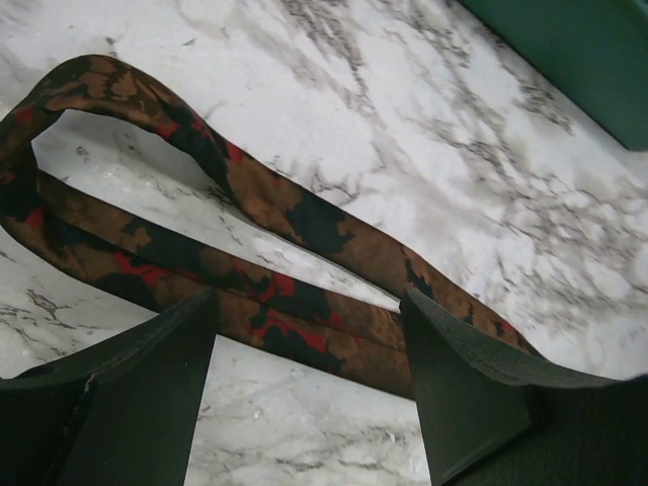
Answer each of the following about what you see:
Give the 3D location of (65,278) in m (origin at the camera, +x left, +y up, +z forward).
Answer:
(0.118, -0.014, 0.177)

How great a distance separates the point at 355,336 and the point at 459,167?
0.138 meters

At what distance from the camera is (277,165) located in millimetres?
219

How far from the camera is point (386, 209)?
25.0 centimetres

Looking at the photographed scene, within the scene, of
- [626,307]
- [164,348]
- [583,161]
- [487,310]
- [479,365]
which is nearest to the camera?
[479,365]

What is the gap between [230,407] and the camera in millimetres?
209

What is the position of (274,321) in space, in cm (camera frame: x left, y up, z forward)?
(2.8, -3.9, 21.1)

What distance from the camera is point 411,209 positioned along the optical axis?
0.259 m

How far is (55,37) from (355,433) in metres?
0.258

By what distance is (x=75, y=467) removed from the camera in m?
0.068

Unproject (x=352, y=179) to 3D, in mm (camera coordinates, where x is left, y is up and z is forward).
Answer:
(-15, 41, 239)

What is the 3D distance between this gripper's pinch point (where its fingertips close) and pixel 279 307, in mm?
70

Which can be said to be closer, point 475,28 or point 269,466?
point 269,466

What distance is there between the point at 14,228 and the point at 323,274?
14.5cm

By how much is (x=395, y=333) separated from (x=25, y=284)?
0.635ft

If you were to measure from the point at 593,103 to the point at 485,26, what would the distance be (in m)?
0.116

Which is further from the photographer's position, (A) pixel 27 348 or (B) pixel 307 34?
(B) pixel 307 34

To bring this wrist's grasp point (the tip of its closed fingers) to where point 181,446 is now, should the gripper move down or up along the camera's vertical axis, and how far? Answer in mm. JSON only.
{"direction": "down", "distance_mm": 38}

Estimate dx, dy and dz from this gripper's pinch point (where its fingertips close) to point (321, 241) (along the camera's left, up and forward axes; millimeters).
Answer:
(-3, 22, 73)

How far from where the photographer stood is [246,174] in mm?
199

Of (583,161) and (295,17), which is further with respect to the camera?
(583,161)

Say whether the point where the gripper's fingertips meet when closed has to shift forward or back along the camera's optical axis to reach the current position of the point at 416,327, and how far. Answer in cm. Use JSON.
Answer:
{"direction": "back", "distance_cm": 2.3}

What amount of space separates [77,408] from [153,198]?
0.142m

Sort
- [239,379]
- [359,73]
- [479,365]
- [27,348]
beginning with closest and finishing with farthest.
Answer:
[479,365], [27,348], [239,379], [359,73]

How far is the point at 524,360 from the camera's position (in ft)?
0.265

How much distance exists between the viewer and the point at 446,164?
0.271 m

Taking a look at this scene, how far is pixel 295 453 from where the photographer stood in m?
0.226
